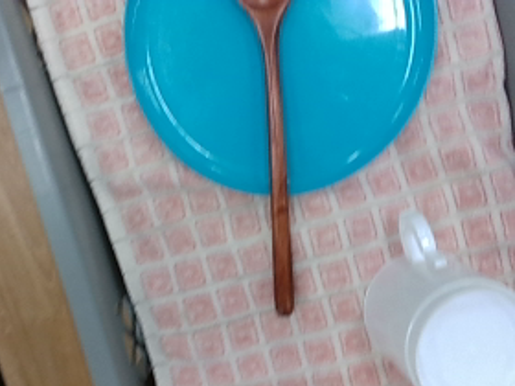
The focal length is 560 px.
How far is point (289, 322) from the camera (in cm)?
35.2
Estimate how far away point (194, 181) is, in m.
0.348
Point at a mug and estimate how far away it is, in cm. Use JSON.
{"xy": [451, 331], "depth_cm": 26.9}
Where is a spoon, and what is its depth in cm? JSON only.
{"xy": [276, 184], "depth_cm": 33.0}
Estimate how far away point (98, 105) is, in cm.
34.6
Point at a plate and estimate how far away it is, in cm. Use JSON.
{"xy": [350, 92], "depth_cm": 33.0}
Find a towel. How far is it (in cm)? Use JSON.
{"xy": [184, 258], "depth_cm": 35.7}
